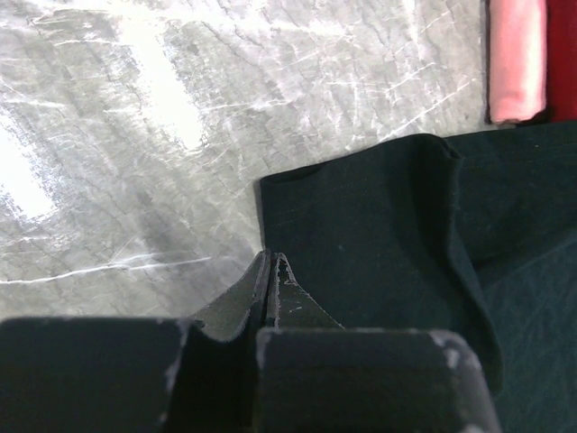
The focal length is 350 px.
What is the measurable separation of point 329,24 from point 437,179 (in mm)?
94

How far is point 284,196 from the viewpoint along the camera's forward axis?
177mm

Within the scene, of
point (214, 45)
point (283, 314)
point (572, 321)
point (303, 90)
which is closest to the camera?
point (283, 314)

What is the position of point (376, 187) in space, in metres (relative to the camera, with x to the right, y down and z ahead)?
(0.049, -0.018, 0.196)

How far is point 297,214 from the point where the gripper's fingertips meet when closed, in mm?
40

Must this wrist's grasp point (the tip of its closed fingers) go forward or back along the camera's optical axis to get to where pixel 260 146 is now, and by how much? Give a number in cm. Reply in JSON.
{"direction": "forward", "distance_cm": 2.1}

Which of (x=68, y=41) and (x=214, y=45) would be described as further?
(x=214, y=45)

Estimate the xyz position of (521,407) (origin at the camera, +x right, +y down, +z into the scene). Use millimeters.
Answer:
(208, 167, 309)

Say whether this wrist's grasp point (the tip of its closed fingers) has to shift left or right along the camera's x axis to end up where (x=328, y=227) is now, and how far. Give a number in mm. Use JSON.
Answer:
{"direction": "right", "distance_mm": 28}

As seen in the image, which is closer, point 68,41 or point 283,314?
point 283,314

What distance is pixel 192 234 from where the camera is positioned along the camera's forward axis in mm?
166

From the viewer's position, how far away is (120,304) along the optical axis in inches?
6.24

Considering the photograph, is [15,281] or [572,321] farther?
[572,321]

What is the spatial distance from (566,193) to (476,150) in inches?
2.30

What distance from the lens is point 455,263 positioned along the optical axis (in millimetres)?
192

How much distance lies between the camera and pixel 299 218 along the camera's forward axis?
0.182 m

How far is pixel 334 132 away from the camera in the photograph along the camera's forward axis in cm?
18.5

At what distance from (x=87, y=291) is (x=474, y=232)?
8.35 inches

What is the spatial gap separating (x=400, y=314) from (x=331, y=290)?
51 mm

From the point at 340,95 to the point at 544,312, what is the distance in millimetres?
264

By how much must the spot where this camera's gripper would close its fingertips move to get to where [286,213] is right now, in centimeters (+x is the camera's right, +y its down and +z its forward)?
(0.5, -2.0, 3.0)

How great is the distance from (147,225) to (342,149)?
0.105 meters

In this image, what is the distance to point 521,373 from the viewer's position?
0.298 m

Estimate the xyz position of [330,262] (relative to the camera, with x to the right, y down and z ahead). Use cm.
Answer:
(2.4, 2.4, 19.3)

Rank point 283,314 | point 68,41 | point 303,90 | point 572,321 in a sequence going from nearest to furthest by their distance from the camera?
point 283,314
point 68,41
point 303,90
point 572,321

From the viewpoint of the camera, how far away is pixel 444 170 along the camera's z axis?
0.568 feet

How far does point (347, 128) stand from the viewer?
18.7cm
